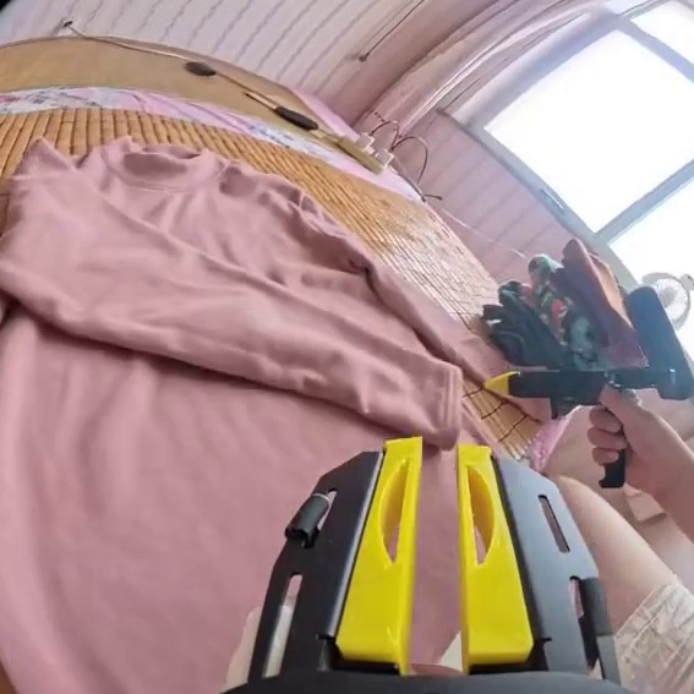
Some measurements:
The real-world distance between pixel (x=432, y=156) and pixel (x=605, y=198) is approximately ninety-four centimetres.
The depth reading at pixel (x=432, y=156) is one hundred seventy-nine centimetres.
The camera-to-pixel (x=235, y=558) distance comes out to sixteen centimetres.
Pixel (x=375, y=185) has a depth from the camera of ninety-nine centimetres.
